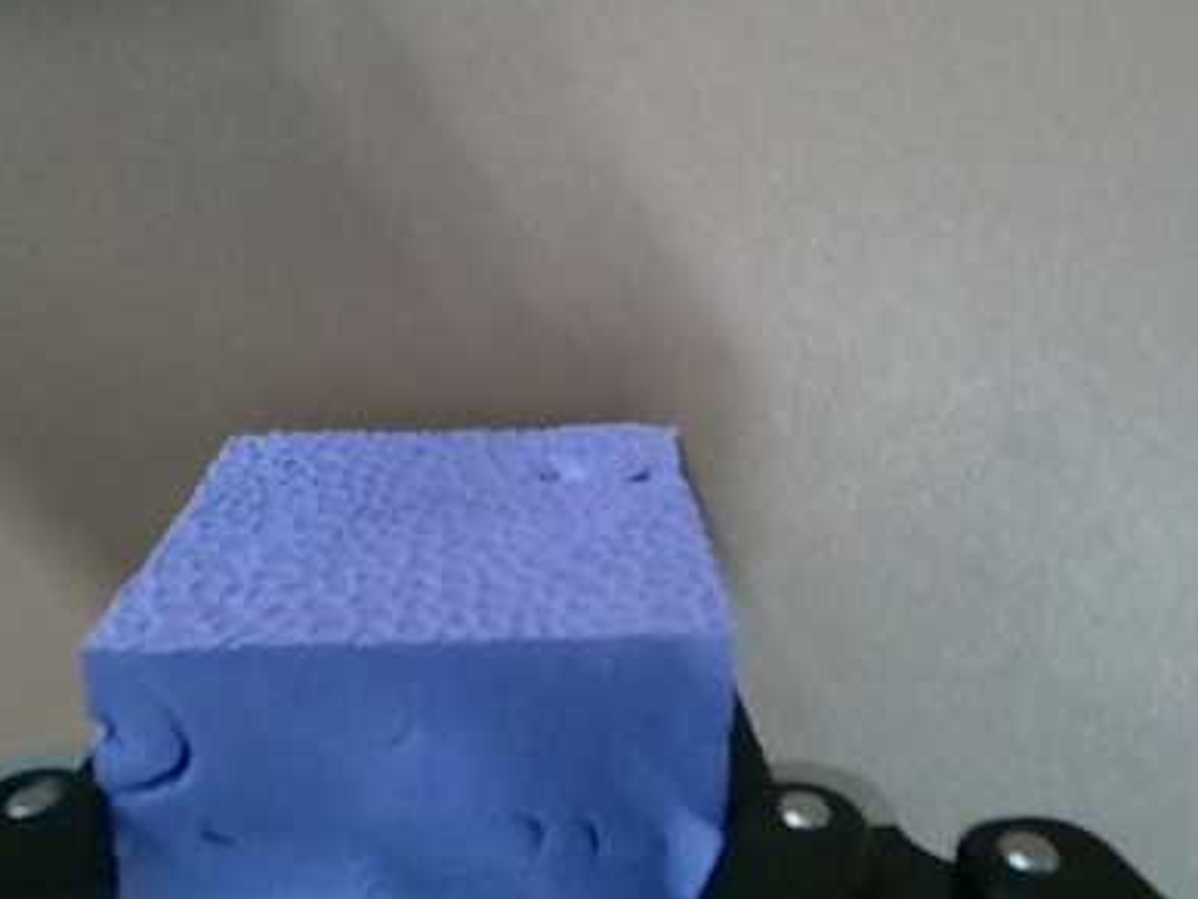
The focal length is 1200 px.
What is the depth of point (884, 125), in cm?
16.0
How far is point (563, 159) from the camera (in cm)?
16.3
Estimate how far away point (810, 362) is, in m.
0.166
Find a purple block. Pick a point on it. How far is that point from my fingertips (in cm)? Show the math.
Where the fingertips would meet: at (450, 728), depth ≈ 16.4 cm
Purple block: at (409, 687), depth ≈ 10.7 cm
Ahead = object depth - fingertip depth = 10.7 - 16.4 = -5.7 cm
Right of the fingertips ≈ 0.0 cm
Down from the fingertips ≈ -2.5 cm
Straight-line distance = √(ahead² + right² + down²) = √((-5.7)² + 0.0² + (-2.5)²) = 6.2 cm
